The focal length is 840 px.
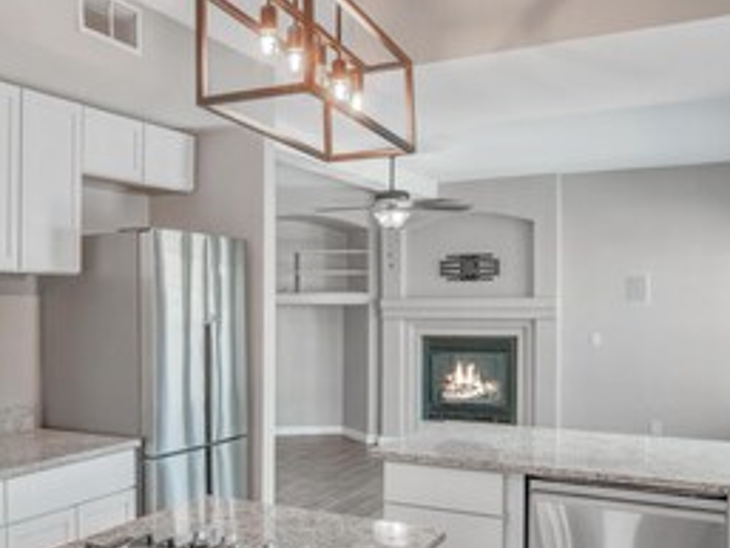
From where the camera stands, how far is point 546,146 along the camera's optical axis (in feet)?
21.9

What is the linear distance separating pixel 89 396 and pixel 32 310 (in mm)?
495

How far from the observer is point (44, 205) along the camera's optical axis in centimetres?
325

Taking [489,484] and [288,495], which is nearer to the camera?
[489,484]

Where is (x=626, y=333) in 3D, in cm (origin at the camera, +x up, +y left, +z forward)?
(-55, -225, 824)

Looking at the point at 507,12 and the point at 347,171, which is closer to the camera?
the point at 507,12

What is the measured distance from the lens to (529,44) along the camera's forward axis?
3328mm

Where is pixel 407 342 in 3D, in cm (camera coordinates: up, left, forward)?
(-71, -37, 891)

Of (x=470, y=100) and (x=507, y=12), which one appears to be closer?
(x=507, y=12)

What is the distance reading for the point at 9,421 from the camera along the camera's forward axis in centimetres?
348

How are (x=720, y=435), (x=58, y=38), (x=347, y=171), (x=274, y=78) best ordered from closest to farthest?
(x=58, y=38), (x=274, y=78), (x=347, y=171), (x=720, y=435)

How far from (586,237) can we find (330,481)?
331cm

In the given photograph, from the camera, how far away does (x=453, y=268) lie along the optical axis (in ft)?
28.8

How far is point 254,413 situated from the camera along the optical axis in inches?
166

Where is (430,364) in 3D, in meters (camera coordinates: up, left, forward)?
(-0.95, -0.60, 8.93)

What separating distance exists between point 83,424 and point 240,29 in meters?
1.88

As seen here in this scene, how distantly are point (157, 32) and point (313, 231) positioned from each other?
6.47 meters

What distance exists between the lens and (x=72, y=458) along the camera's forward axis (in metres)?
3.09

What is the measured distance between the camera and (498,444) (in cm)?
366

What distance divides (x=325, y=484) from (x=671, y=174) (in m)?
4.10

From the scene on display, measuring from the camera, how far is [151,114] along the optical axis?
3.82 meters

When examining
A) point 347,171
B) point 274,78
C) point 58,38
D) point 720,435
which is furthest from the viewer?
point 720,435

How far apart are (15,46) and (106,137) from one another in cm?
96
